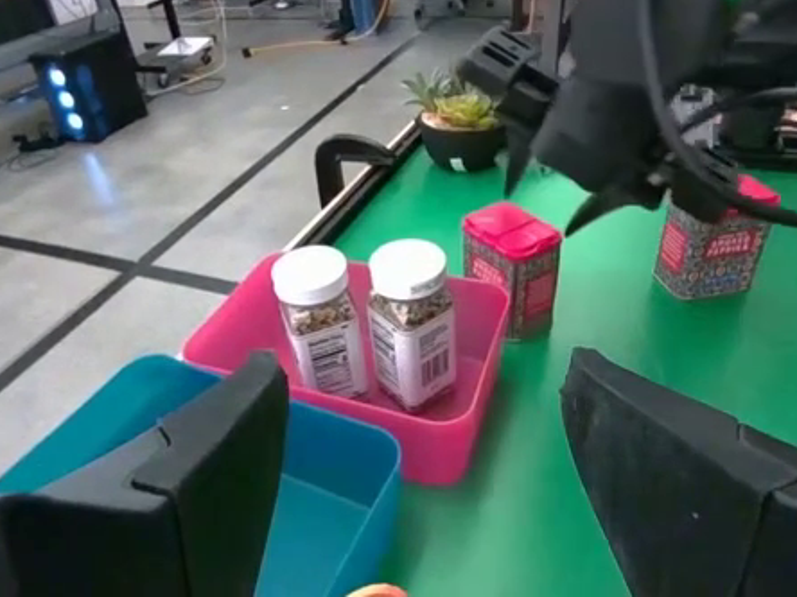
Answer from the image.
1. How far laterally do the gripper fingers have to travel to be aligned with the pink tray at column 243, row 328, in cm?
10 to the left
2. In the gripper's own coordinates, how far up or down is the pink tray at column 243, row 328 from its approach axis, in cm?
12 down
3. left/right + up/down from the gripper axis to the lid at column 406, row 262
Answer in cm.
1 to the right and 6 down
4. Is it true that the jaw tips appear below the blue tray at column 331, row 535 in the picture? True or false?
False.
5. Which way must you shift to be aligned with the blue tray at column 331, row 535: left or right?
left
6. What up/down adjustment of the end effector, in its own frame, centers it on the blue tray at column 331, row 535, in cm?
20 down
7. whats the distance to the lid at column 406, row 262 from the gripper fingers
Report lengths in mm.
249
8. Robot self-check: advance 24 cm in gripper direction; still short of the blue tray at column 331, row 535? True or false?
False.
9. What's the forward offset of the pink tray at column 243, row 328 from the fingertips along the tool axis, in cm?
29
